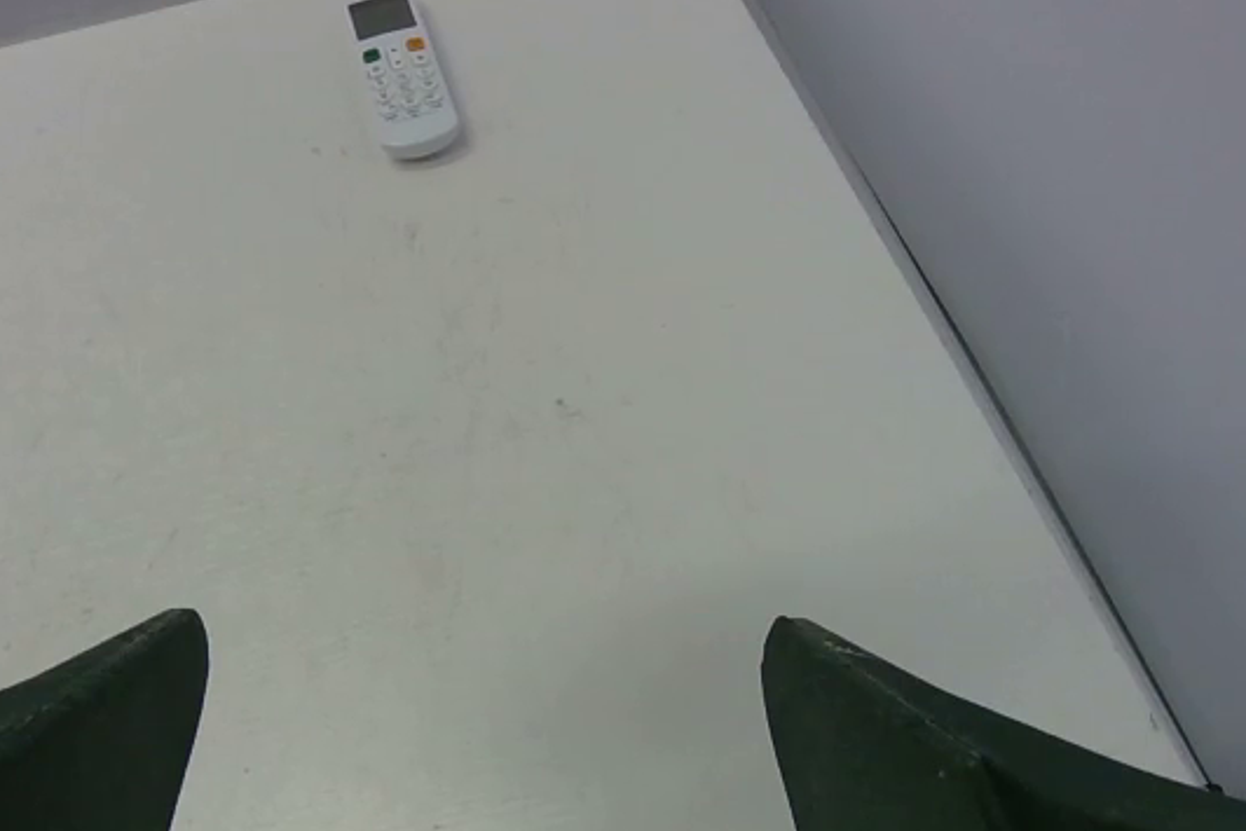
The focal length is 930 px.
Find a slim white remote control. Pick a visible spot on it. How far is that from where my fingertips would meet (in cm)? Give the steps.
Where the fingertips would meet: pixel (480, 633), depth ~ 14.9 cm
Slim white remote control: pixel (418, 122), depth ~ 51.3 cm
Ahead = object depth - fingertip depth = 51.3 - 14.9 = 36.4 cm
Right of the fingertips ~ -4.2 cm
Down from the fingertips ~ -23.9 cm
Straight-line distance = sqrt(ahead**2 + right**2 + down**2) = sqrt(36.4**2 + (-4.2)**2 + (-23.9)**2) = 43.7 cm
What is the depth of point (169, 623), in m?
0.134
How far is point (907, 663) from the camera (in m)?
0.375
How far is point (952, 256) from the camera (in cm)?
47.8
